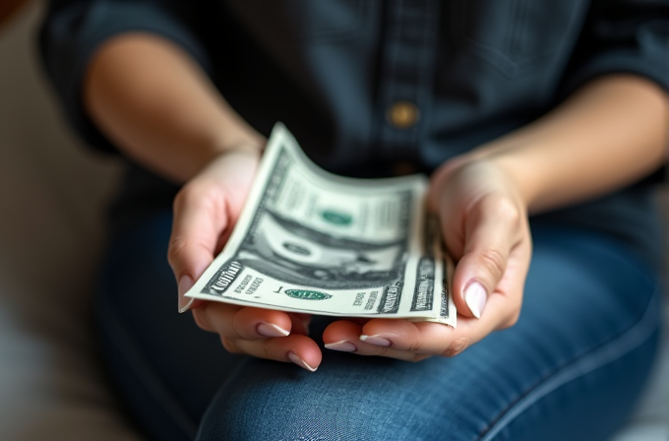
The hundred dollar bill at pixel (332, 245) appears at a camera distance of 62.3 cm.
